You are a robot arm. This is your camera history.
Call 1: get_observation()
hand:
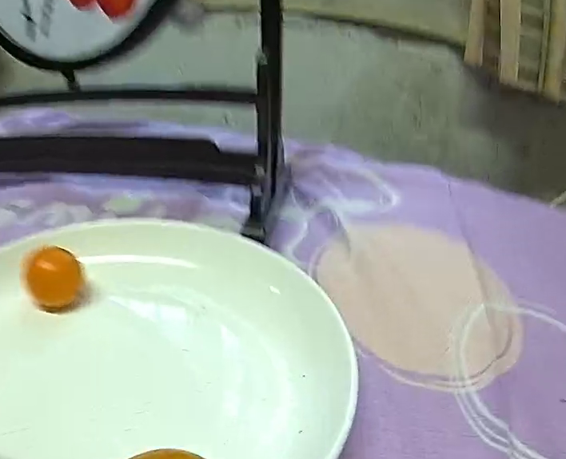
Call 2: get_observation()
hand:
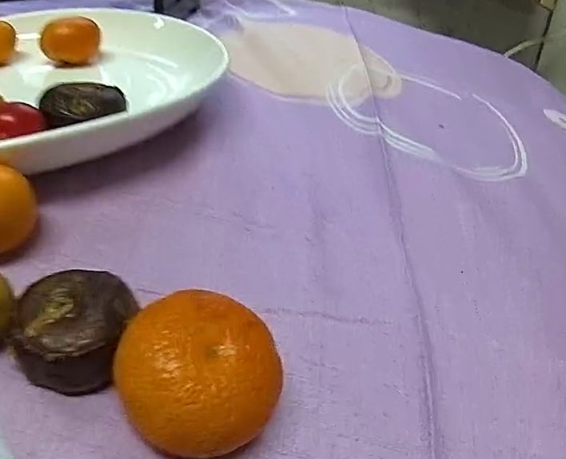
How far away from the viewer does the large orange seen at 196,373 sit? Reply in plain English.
Along the camera's viewing axis, the large orange seen at 196,373 is 110mm out.
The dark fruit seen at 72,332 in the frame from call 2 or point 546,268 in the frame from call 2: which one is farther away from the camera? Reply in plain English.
In terms of distance to the camera, between the dark fruit seen at 72,332 in the frame from call 2 and point 546,268 in the frame from call 2 the larger belongs to point 546,268 in the frame from call 2.
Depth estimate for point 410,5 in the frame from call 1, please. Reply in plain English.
Seen from the camera, point 410,5 in the frame from call 1 lies at a depth of 874mm.
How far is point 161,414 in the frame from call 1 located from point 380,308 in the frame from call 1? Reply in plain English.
Going straight from point 161,414 in the frame from call 1 to point 380,308 in the frame from call 1 covers 159mm.
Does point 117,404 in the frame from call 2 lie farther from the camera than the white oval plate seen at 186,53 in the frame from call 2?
No.
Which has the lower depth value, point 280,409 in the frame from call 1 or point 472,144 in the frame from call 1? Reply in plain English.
The nearer to the camera, of point 280,409 in the frame from call 1 and point 472,144 in the frame from call 1, is point 280,409 in the frame from call 1.
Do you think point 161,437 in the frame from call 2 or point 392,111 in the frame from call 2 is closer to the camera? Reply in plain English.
Of point 161,437 in the frame from call 2 and point 392,111 in the frame from call 2, the one in front from the camera's view is point 161,437 in the frame from call 2.
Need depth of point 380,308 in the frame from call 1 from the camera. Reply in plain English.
Judging by eye, point 380,308 in the frame from call 1 is 314mm from the camera.
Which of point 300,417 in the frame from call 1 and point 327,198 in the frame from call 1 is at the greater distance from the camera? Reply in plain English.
Comparing point 300,417 in the frame from call 1 with point 327,198 in the frame from call 1, the object at greater depth is point 327,198 in the frame from call 1.
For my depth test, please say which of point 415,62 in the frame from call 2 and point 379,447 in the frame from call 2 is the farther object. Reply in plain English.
Between point 415,62 in the frame from call 2 and point 379,447 in the frame from call 2, the object deeper in the scene is point 415,62 in the frame from call 2.
